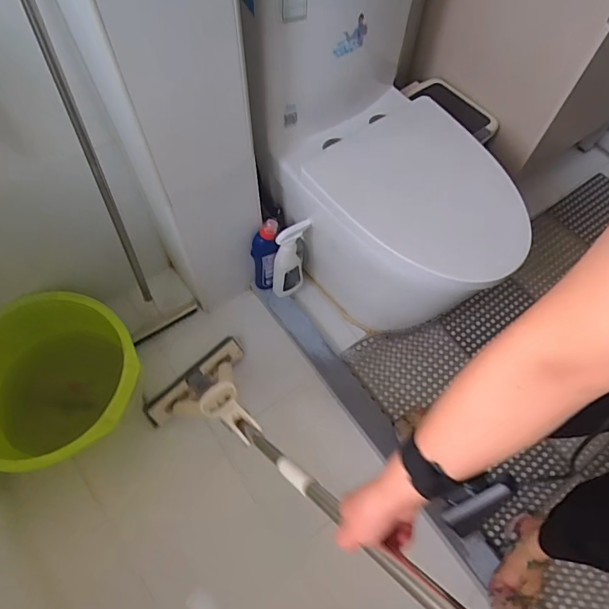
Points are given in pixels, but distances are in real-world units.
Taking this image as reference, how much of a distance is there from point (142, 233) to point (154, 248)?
0.222 ft

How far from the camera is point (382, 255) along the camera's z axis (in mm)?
989

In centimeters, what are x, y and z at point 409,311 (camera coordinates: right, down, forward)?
(26.9, 1.8, 113.9)

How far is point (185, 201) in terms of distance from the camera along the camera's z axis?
1040mm

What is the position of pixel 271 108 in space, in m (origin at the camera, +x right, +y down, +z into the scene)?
(-0.071, -0.428, 0.972)

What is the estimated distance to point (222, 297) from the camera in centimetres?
128.6

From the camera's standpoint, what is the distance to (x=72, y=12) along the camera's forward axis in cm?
67.6

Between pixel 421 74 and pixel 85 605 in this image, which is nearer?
pixel 85 605

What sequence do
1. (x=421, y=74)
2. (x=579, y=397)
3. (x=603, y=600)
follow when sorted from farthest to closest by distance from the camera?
(x=421, y=74) > (x=603, y=600) > (x=579, y=397)

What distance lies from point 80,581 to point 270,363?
67.1cm

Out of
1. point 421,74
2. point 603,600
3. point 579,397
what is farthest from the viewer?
point 421,74

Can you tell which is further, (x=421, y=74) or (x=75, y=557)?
(x=421, y=74)

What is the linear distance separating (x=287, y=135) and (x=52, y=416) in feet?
3.007

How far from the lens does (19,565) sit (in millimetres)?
1009

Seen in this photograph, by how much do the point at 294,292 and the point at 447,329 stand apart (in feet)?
1.457

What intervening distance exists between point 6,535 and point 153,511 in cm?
31.9

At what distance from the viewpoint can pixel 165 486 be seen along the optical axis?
1141 mm

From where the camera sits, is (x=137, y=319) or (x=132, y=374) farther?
(x=137, y=319)

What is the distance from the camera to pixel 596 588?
1011 millimetres

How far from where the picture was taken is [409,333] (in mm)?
1271

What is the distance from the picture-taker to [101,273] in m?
1.182

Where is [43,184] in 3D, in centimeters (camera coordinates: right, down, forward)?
(-56.7, -26.0, 96.7)

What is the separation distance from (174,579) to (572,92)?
1.500 m
